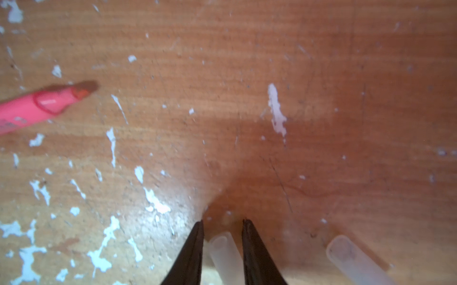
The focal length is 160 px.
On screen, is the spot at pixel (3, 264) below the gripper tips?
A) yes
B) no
A

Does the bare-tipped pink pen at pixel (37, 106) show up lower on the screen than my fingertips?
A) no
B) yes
A

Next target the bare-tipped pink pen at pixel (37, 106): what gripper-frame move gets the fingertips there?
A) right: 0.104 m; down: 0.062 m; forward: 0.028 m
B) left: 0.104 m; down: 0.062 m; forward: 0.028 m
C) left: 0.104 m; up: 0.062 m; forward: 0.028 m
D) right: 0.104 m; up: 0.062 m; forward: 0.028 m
C

